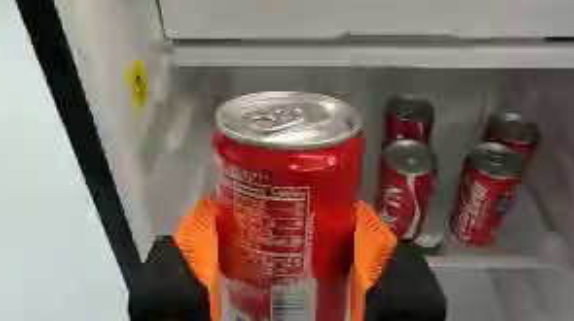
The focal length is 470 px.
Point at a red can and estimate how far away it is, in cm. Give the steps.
Pixel: (409, 162)
Opposite edges: (377, 185), (431, 193)
Span in pixels = √((431 − 377)² + (193 − 185)²) = 55 px
Actual span ≈ 5.4 cm
Depth = focal length × actual span ÷ span in pixels = 470 × 5.4 ÷ 55 = 46.1 cm
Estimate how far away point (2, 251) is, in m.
0.990
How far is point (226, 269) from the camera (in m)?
0.171
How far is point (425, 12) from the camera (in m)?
0.320
